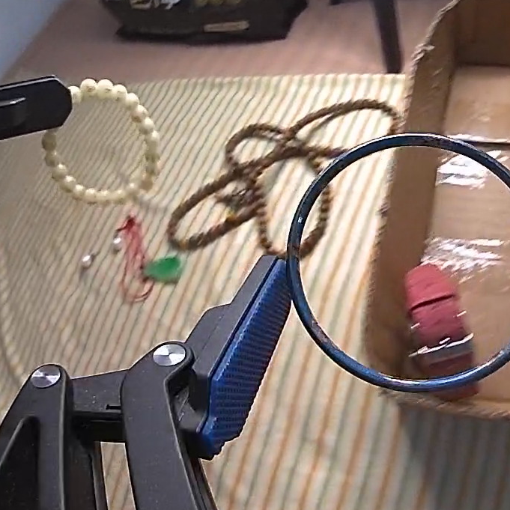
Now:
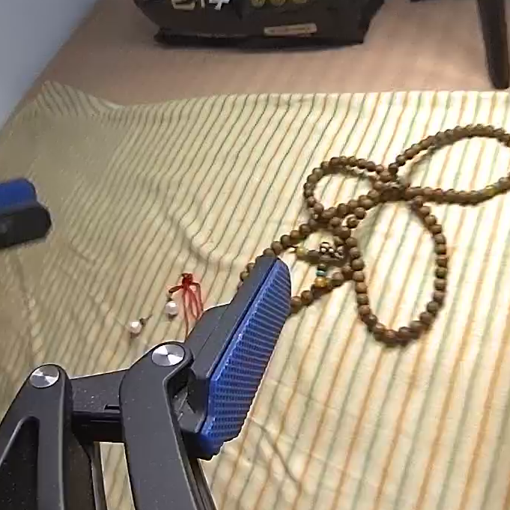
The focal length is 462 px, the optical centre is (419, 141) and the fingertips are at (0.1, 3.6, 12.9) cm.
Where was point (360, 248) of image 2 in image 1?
[264, 191]
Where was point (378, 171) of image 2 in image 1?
[284, 134]
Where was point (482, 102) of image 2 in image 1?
[373, 82]
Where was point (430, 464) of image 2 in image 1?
[306, 360]
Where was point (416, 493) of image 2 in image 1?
[294, 385]
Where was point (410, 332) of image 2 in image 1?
[297, 253]
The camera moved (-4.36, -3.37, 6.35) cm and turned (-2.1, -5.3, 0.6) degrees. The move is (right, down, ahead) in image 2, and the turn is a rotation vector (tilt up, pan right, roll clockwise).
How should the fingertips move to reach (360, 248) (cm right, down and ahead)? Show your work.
Same point in image 1: (264, 191)
Lens distortion: small
Corrected for the turn = (264, 191) rotated by (2.1, 5.3, -0.6) degrees = (311, 174)
Disparity in y = 174 − 248 = -74 px
Pixels from centre = 174 − 141 = 33 px
Depth = (focal length × move down − pixels from centre × move ahead) / disparity = (462 × (-3.37) − 33 × 6.35) / (-74) = (-1556.94 − 209.55) / (-74) = -1766.49 / (-74) = 23.9 cm
Right of the camera ≈ -3.2 cm
Down from the camera ≈ 5.7 cm
Offset = (right, down, depth) − fingertips = (-3.2, 5.7, 23.9) − (0.1, 3.6, 12.9) = (-3.3, 2.1, 11.0) cm
Between the fingers? no
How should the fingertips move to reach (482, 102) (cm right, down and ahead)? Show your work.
Same point in image 1: (373, 82)
Lens distortion: small
Corrected for the turn = (373, 82) rotated by (2.1, 5.3, -0.6) degrees = (415, 65)
Disparity in x = 415 − 482 = -67 px
Pixels from centre = 415 − 419 = -4 px
Depth = (focal length × move right − pixels from centre × move ahead) / disparity = (462 × (-4.36) − (-4) × 6.35) / (-67) = (-2014.32 − (-25.4)) / (-67) = -1988.92 / (-67) = 29.7 cm
Right of the camera = (x − centre x) × depth / focal length = (482 − 419) × 29.7 / 462 = 4.0 cm
Down from the camera = (y − centre y) × depth / focal length = (102 − 141) × 29.7 / 462 = -2.5 cm
Offset = (right, down, depth) − fingertips = (4.0, -2.5, 29.7) − (0.1, 3.6, 12.9) = (3.9, -6.1, 16.8) cm
Between the fingers? no
